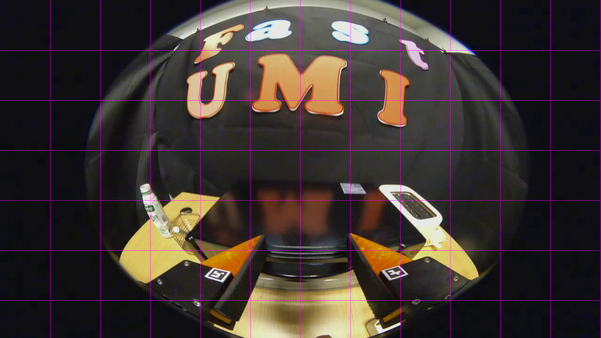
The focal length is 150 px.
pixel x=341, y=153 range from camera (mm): 581
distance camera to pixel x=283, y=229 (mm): 169
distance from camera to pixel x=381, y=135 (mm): 553
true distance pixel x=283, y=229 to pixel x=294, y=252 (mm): 39
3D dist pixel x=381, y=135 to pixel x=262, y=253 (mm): 617
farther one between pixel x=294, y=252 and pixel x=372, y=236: pixel x=372, y=236
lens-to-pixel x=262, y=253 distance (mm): 120
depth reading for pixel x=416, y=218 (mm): 240
